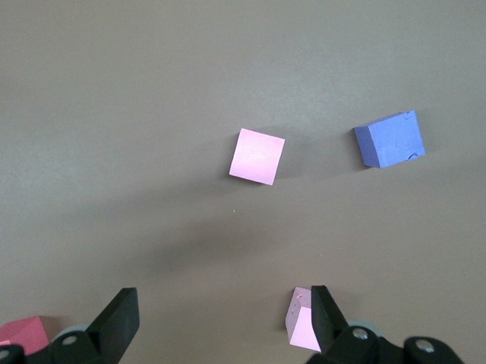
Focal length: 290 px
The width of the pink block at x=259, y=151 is 6 centimetres.
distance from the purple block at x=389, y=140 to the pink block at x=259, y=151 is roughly 17 centimetres
